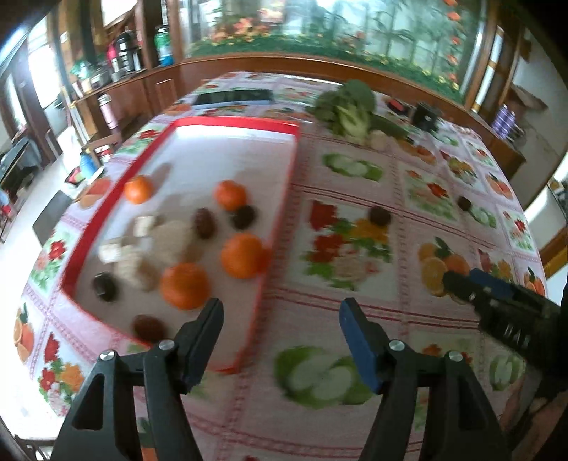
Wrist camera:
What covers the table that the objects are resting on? The table is covered with a tablecloth printed with fruit, vegetables and flowers.
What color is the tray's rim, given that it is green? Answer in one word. Red
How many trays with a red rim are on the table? Just one
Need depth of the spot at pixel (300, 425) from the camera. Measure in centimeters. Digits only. 11.7
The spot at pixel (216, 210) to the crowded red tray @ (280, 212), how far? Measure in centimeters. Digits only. 7.3
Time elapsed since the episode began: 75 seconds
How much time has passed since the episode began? 75 seconds
